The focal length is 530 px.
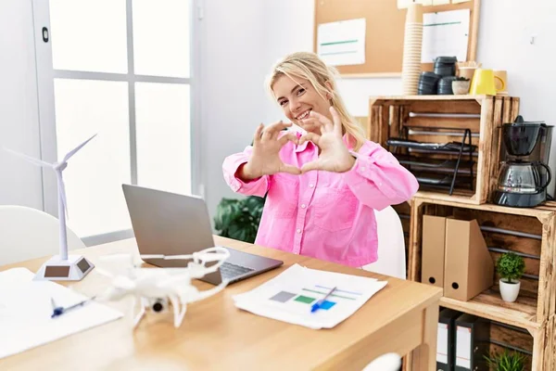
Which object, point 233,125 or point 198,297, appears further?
point 233,125

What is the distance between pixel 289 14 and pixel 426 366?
7.63ft

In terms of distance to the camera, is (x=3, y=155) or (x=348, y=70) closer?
(x=3, y=155)

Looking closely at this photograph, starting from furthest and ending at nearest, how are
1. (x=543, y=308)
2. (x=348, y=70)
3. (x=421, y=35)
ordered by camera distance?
(x=348, y=70), (x=421, y=35), (x=543, y=308)

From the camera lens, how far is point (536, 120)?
2168 millimetres

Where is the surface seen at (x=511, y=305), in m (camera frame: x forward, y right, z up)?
(2.07, 0.91, -0.47)

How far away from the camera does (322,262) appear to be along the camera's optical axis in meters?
1.32

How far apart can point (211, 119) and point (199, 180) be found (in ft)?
1.15

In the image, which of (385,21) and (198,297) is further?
(385,21)

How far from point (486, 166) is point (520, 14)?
0.66 metres

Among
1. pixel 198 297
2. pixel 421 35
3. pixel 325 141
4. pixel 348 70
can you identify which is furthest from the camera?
pixel 348 70

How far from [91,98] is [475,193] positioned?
175cm

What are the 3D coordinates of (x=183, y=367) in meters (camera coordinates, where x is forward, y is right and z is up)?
(0.79, -0.14, -0.27)

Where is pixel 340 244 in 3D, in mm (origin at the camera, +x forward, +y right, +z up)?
(1588, 186, -175)

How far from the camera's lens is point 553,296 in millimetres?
2000

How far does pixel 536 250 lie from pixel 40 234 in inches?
74.3

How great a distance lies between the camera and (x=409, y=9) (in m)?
2.31

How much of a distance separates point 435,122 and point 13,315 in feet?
6.52

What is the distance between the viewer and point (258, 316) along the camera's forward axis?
0.99 metres

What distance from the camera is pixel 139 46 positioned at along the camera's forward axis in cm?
267

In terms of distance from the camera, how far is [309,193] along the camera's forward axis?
1.61 meters

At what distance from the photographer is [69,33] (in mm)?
2367

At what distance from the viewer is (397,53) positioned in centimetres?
255
